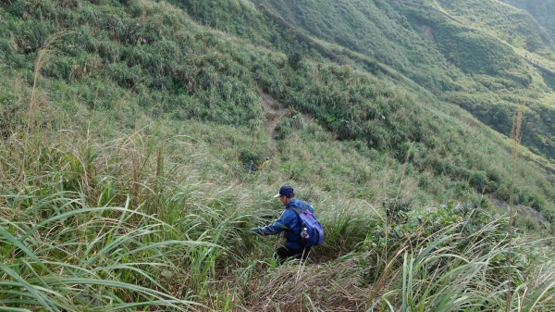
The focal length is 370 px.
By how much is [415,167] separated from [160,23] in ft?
38.0

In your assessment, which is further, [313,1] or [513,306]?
[313,1]

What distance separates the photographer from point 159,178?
9.25ft

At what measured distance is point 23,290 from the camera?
1.47 meters

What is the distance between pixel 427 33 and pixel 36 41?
46.8 meters

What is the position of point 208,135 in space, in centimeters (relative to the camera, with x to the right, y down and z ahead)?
(-197, -58, 1066)

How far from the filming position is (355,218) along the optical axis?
4039mm

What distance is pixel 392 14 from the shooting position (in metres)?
46.5

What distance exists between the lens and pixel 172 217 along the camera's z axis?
2.56 meters

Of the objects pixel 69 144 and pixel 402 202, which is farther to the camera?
pixel 402 202

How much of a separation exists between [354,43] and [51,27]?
27766mm

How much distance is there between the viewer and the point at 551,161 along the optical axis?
30359mm

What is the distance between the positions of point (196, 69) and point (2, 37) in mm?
5820

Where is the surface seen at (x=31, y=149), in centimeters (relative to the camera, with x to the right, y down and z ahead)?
(-180, -5, 274)

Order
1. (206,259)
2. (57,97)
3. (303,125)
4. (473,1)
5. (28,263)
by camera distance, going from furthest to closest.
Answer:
(473,1) > (303,125) > (57,97) > (206,259) > (28,263)

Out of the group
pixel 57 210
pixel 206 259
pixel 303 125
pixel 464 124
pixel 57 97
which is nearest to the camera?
pixel 57 210

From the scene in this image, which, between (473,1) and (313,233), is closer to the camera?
(313,233)

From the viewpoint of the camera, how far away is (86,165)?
2.71 meters

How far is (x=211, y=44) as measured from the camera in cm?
1603

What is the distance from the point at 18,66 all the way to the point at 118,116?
4.07 m

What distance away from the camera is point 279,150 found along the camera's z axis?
483 inches

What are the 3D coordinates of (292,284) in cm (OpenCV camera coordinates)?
(11, 92, 266)

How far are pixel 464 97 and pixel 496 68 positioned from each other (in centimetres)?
1113
